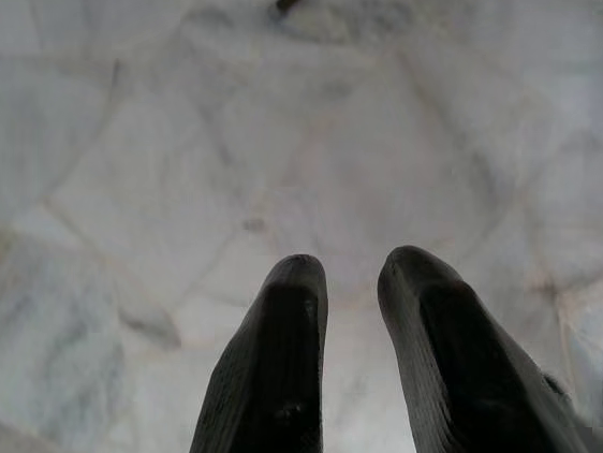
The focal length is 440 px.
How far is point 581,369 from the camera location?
607 millimetres

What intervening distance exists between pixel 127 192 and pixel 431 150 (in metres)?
0.555

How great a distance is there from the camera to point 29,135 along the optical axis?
2.863 feet

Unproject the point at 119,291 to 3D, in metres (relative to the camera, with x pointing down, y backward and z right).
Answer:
(0.117, -0.793, -0.327)

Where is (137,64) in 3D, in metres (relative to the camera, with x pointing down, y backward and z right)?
(-0.308, -0.850, -0.312)

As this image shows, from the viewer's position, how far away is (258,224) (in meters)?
0.737

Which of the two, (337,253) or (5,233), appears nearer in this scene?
(337,253)

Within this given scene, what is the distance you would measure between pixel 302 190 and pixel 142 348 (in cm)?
38.8

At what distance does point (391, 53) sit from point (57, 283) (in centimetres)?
73.7

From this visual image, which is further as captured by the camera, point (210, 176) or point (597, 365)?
point (210, 176)

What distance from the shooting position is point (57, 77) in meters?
0.871

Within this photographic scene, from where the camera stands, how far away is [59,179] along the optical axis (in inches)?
33.73

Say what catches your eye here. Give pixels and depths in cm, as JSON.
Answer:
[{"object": "pale marble floor", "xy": [190, 142], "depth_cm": 81.5}]

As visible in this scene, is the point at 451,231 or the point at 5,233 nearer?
the point at 451,231

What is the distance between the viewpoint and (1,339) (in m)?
0.840

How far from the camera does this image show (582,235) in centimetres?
62.7

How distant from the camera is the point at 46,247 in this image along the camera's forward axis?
0.848m

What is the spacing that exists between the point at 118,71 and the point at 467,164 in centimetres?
66.8
